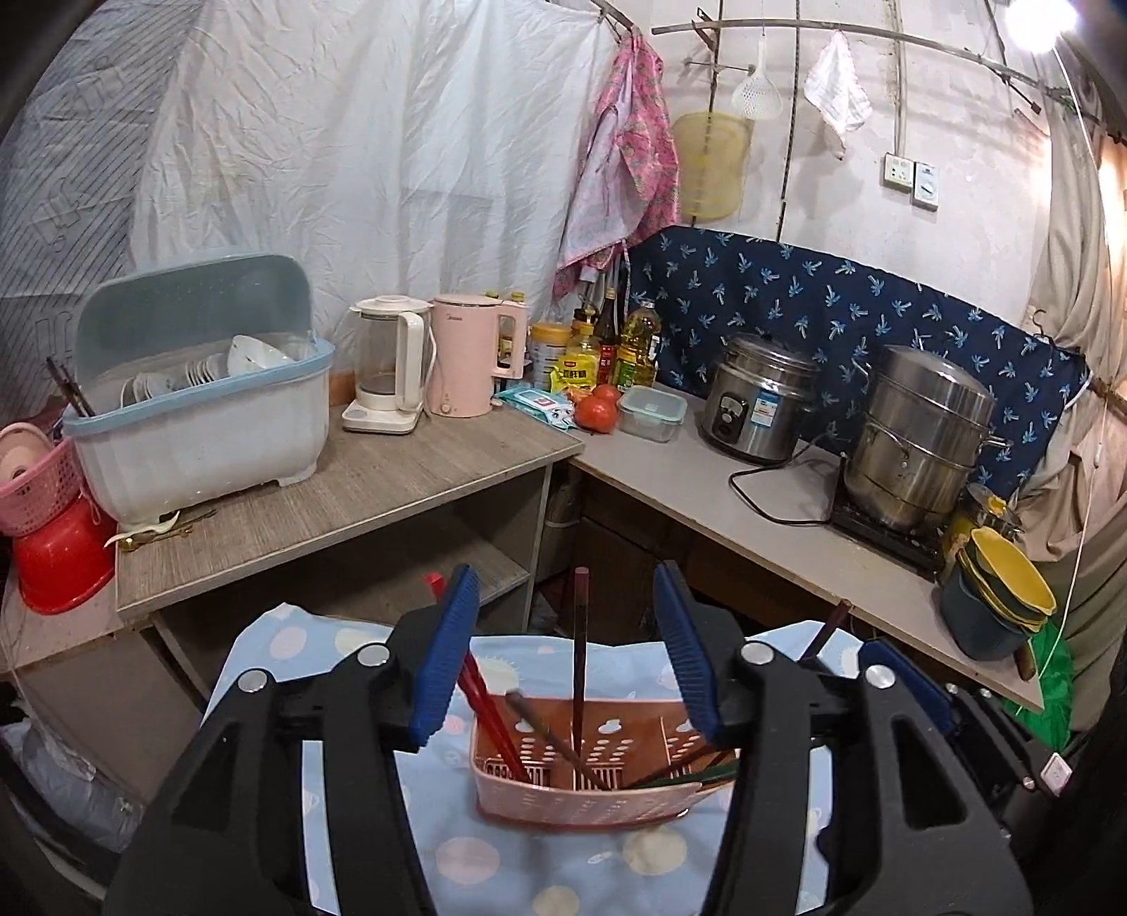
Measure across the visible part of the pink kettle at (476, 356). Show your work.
Actual size ≈ 23.8 cm
Edge pixels: (473, 416), (480, 295)
Size in the image = √((480 - 473)² + (416 - 295)²) = 121 px
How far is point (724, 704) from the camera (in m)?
0.07
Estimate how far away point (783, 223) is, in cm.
102.1
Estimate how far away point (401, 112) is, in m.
0.58
